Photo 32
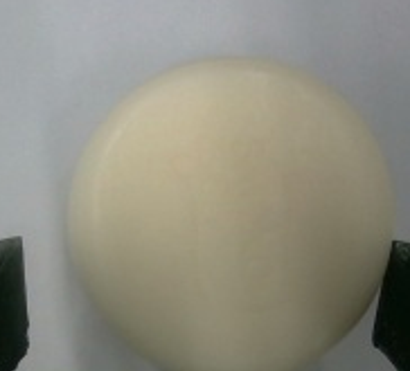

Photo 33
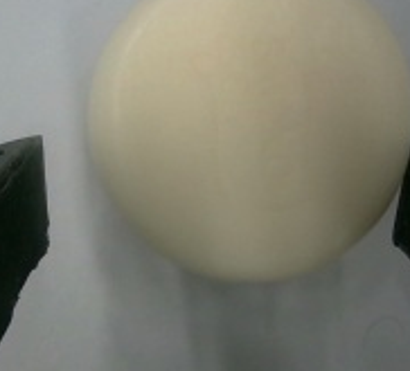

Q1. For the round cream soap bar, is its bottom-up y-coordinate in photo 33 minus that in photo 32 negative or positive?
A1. positive

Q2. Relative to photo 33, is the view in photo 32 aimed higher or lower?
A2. higher

